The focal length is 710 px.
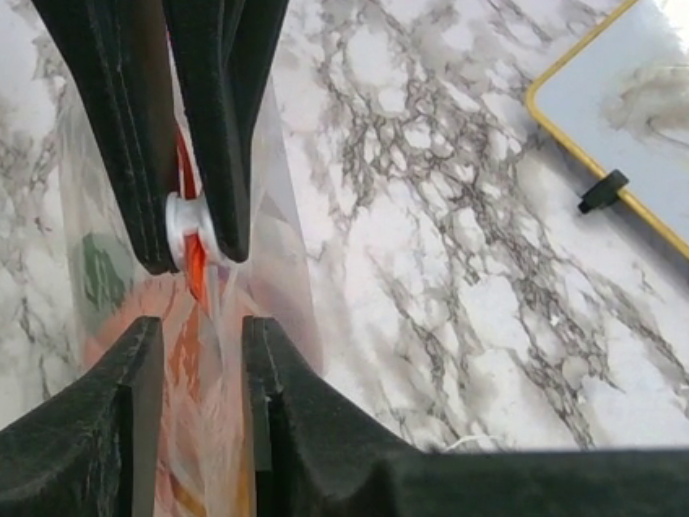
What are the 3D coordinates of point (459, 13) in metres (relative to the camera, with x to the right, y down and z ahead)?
(0.105, -0.232, 0.683)

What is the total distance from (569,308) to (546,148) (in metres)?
0.155

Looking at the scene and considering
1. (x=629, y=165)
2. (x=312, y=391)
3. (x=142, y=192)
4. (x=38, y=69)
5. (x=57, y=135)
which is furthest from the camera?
(x=629, y=165)

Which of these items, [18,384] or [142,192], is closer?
[142,192]

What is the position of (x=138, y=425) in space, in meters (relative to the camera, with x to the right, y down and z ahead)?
(-0.029, 0.024, 0.097)

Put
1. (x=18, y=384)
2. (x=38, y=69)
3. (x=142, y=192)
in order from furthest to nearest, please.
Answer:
1. (x=38, y=69)
2. (x=18, y=384)
3. (x=142, y=192)

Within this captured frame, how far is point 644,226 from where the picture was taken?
56.2 centimetres

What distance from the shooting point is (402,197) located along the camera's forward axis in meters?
0.514

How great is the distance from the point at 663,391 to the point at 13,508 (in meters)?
0.485

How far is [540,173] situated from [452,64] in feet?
0.435

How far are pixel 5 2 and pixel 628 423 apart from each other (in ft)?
1.785

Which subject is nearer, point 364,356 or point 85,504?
point 85,504

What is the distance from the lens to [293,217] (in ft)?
1.557

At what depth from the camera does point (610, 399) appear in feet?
1.499

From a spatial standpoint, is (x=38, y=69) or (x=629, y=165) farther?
(x=629, y=165)

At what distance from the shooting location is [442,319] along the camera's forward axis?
459 millimetres

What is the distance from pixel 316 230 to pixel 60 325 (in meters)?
0.178

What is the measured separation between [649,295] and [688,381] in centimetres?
6.5

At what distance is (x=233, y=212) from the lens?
0.434 ft

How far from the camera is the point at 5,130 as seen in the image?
0.454 m

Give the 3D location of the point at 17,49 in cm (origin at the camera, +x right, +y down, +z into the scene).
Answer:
(-25.0, -16.1, 50.5)

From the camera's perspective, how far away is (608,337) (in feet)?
1.594

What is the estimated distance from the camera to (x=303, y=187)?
49.6 centimetres
